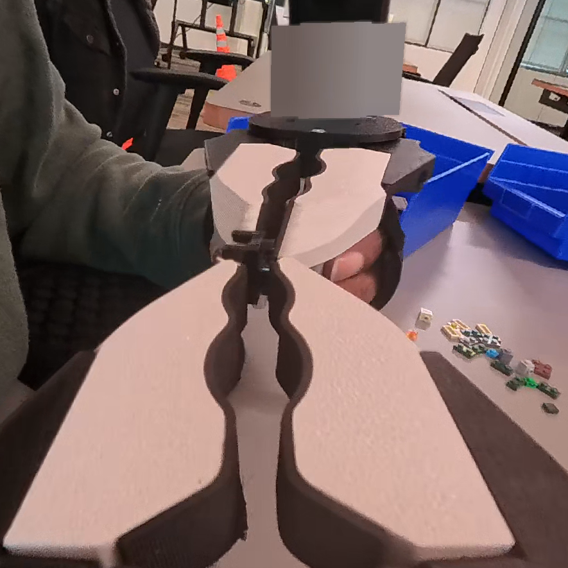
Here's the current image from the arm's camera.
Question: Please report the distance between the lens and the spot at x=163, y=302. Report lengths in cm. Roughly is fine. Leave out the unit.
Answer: 11

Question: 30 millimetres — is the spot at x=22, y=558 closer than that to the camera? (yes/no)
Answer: No

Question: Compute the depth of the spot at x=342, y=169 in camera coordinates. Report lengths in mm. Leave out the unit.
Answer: 193

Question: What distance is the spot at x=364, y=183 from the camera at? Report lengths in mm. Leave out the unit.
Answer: 180

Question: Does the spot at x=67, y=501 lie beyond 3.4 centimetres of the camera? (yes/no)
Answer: Yes

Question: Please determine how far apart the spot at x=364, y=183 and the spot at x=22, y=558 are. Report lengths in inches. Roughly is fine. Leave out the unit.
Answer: 6

